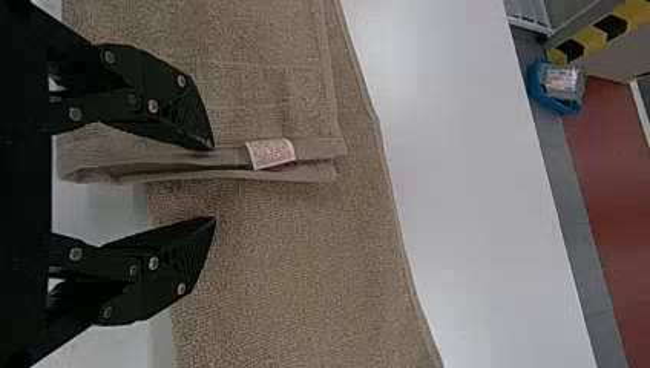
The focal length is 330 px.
Who is nearer to the camera, the surface at [541, 71] or the small white fabric tag near [270, 154]? Use a full sentence.
=> Out of the surface at [541, 71] and the small white fabric tag near [270, 154], closest to the camera is the small white fabric tag near [270, 154].
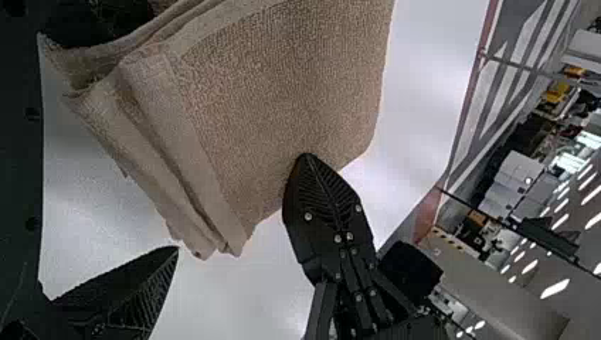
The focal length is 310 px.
Who is nearer to the camera, the surface at [501, 129] or the towel near [284, 91]? Use a full sentence.
=> Out of the surface at [501, 129] and the towel near [284, 91], closest to the camera is the towel near [284, 91].
